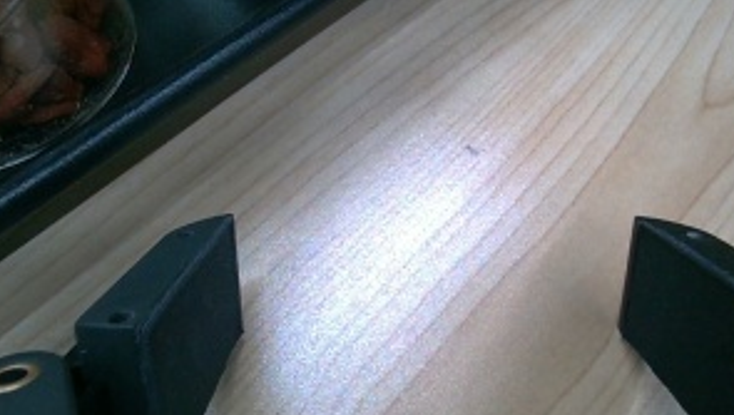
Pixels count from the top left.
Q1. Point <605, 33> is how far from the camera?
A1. 14.1cm

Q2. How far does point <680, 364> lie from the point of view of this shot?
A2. 7.2cm

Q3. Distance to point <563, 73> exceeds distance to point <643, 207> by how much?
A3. 2.0cm

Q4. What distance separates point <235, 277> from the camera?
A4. 9.3cm

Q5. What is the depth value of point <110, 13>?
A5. 11.4cm

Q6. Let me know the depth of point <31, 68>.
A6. 9.8cm

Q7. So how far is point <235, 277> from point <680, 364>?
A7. 6.9cm

